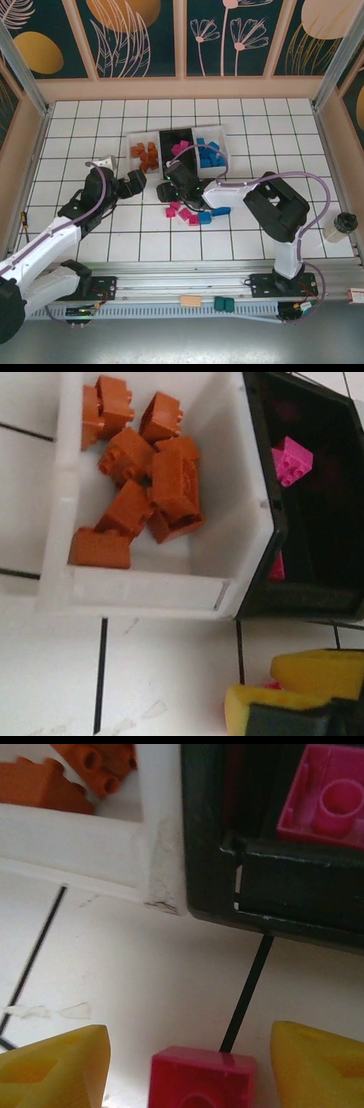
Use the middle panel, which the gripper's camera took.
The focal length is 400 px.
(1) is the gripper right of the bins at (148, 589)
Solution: Yes
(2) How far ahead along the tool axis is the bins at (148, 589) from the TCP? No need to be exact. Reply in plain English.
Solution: The bins at (148, 589) is 12cm ahead.
